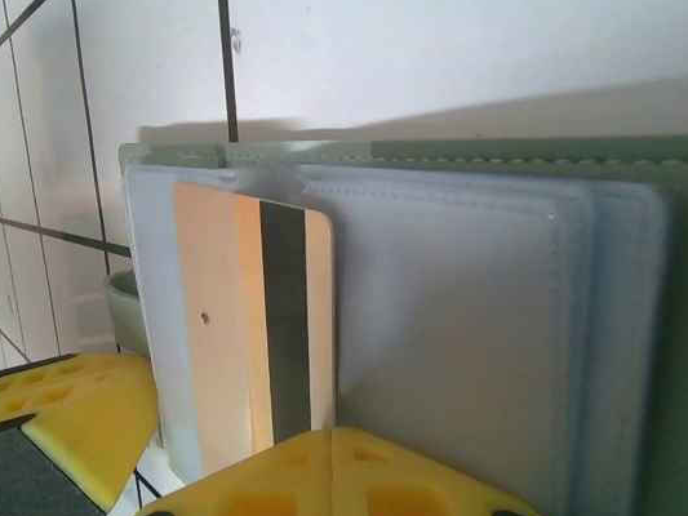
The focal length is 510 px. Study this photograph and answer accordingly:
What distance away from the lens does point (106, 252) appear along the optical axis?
0.196 meters

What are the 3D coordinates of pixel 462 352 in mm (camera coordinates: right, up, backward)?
(16, -13, -70)

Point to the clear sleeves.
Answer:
(451, 328)

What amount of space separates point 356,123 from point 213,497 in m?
0.064

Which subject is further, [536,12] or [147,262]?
[147,262]

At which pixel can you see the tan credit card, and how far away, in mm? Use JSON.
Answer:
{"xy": [218, 328], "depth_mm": 111}

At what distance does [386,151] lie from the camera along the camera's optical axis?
8.7cm

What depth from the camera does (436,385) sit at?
0.074 meters

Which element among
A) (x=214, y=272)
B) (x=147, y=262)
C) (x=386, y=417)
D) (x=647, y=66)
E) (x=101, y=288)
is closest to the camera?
(x=647, y=66)

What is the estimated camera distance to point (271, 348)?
0.320ft

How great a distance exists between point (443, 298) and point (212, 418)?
0.078 m

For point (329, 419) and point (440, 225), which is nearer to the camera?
point (440, 225)

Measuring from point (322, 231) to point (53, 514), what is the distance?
0.119 meters

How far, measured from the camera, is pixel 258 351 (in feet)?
0.331

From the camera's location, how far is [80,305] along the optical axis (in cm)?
23.5

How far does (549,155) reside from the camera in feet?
0.222

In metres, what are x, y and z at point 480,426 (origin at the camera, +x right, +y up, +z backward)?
(0.019, -0.023, -0.070)

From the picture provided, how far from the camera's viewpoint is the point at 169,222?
4.68 inches
